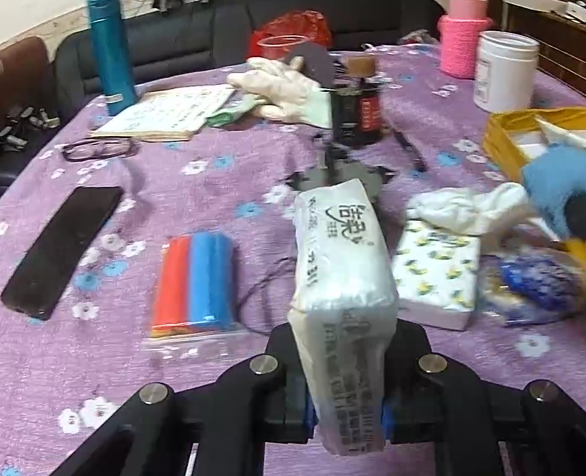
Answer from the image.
### Where in the image can you see the flowered tissue pack?
(434, 273)

### Locate a dark bottle and estimate the distance from the camera (centimetres).
(358, 112), 35.0cm

### Locate the white jar with one point.
(504, 69)

